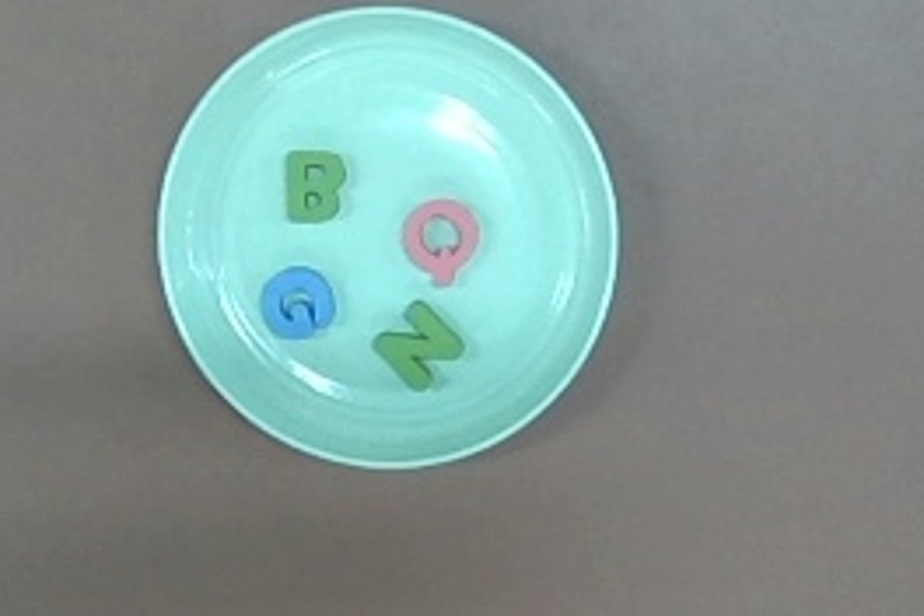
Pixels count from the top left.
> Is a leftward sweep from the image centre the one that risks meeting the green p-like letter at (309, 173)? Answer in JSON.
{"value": "yes"}
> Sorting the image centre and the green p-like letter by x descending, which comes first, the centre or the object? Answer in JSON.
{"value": "the centre"}
